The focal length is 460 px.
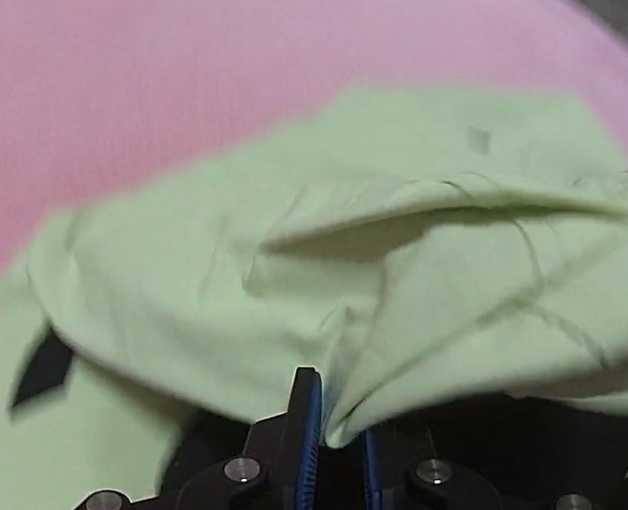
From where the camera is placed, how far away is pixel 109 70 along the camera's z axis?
0.32 meters

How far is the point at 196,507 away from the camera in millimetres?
68

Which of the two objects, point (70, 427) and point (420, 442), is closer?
point (420, 442)

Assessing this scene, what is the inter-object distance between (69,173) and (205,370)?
18.7 cm

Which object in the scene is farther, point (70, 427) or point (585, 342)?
point (70, 427)

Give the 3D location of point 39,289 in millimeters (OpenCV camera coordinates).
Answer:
(-144, 17, 205)

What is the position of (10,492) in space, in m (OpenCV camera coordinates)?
(-0.153, 0.115, 0.164)

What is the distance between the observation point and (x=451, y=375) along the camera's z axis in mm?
99

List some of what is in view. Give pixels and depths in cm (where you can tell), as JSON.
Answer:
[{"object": "pink bed sheet", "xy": [134, 12]}, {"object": "large light green garment", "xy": [282, 263], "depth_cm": 16.6}]

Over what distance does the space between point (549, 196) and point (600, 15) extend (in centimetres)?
130.5

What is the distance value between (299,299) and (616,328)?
4.24 inches

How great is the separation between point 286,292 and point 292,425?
0.08m

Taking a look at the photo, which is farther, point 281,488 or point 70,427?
point 70,427

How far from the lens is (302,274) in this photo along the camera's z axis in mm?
165

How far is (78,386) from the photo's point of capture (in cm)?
20.0

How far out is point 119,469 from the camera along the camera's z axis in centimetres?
18.0

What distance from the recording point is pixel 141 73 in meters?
0.32

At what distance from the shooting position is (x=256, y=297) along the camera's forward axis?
16.9 centimetres
